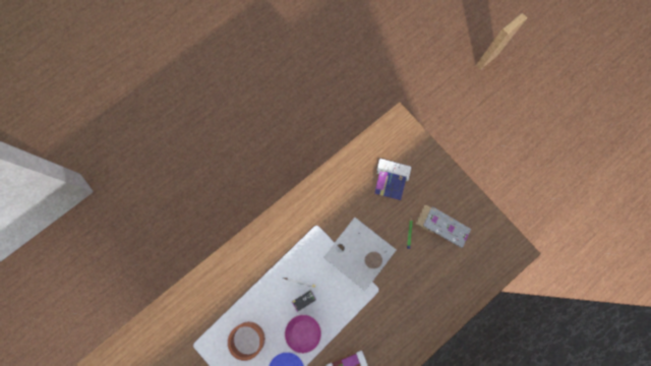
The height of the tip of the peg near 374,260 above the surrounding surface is 4 cm.
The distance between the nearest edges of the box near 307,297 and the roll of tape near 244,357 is 11 cm.
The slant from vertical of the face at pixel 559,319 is 0 deg.
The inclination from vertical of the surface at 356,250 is 89 deg.
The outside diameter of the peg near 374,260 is 5 cm.
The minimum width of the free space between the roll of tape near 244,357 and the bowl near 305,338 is 6 cm.
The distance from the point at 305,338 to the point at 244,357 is 17 cm.
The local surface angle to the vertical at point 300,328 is 89 deg.
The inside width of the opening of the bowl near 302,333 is 10 cm.
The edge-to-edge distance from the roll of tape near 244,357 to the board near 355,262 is 25 cm.
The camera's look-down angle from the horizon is 78 deg.
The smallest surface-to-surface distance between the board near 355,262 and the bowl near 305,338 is 14 cm.
